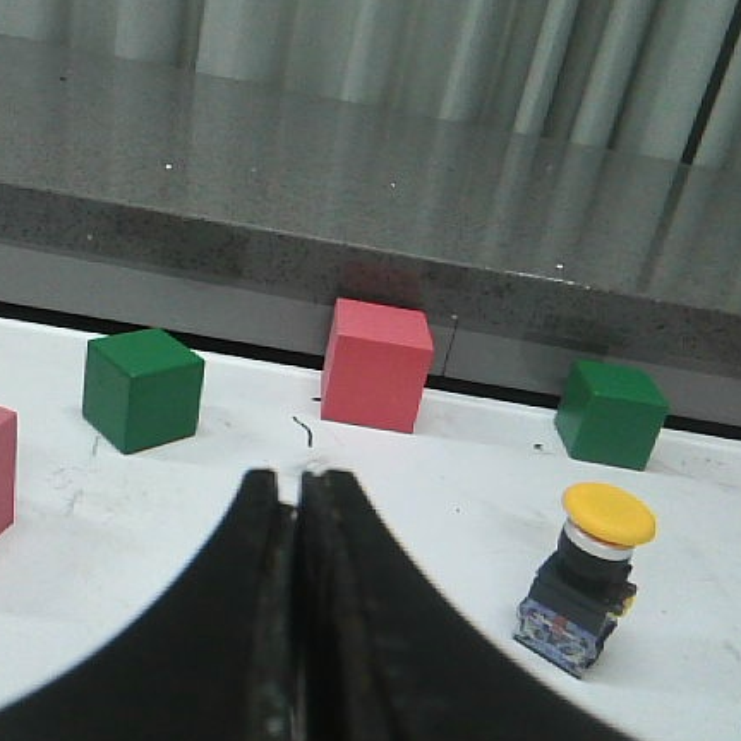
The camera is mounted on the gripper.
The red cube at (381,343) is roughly 6.1 cm across.
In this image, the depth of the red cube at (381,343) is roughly 50.4 cm.
